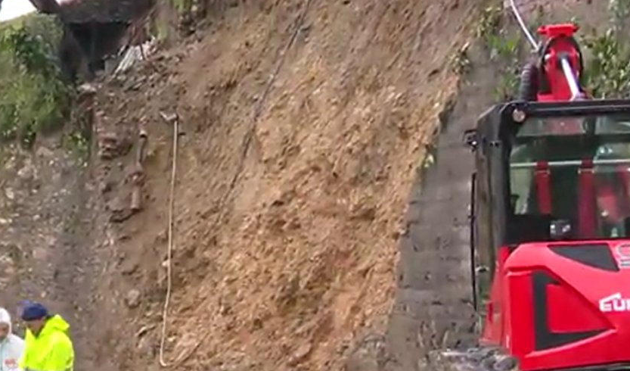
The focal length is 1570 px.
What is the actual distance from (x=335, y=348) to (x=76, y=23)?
35.8ft

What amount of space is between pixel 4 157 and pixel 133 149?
3275 millimetres

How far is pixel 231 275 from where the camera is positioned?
69.9 feet

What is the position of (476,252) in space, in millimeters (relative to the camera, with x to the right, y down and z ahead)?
(1140, 474, 11135)

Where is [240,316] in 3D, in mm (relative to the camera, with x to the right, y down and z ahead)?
(-977, 1730, 20677)

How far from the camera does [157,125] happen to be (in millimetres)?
23506

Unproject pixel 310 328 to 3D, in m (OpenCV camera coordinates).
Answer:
(-0.06, 1.75, 19.30)

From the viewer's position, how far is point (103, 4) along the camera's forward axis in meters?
27.5

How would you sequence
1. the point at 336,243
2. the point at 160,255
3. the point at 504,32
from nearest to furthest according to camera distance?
the point at 504,32, the point at 336,243, the point at 160,255

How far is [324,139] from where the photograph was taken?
20.1 metres

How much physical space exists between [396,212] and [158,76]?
6.94 metres

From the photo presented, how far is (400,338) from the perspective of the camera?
1666cm

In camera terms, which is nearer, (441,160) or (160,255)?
(441,160)

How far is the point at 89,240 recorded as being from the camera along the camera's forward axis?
960 inches

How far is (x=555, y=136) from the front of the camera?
1038 centimetres

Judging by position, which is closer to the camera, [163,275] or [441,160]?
[441,160]

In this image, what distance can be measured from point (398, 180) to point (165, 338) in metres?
5.39

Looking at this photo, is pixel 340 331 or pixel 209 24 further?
pixel 209 24

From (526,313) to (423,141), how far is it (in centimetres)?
799

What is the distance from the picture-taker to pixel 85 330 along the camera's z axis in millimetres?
24086

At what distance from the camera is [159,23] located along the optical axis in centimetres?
2436

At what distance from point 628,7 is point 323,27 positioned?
26.5ft

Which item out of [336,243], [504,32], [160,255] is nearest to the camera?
[504,32]
